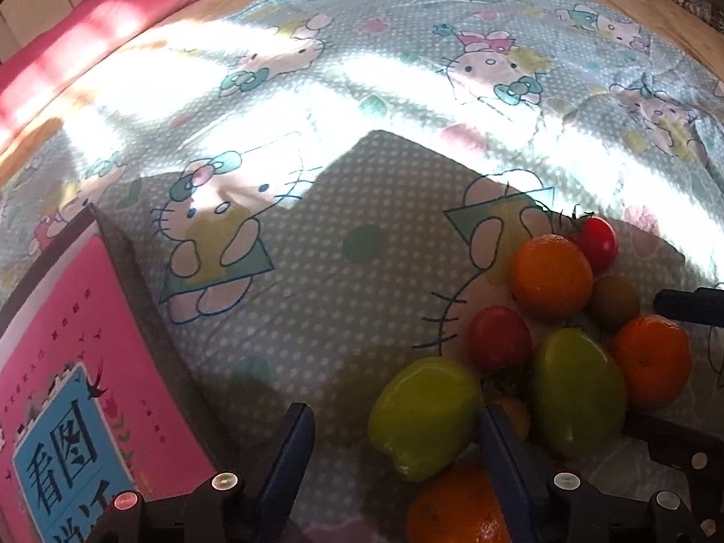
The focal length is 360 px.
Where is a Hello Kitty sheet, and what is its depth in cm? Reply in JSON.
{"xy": [325, 169], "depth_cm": 18.2}
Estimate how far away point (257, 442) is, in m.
0.14
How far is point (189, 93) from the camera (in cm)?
21.6
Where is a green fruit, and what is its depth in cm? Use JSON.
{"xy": [422, 420], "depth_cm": 11.4}
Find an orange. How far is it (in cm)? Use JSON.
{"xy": [457, 530], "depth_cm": 10.3}
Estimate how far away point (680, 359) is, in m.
0.12
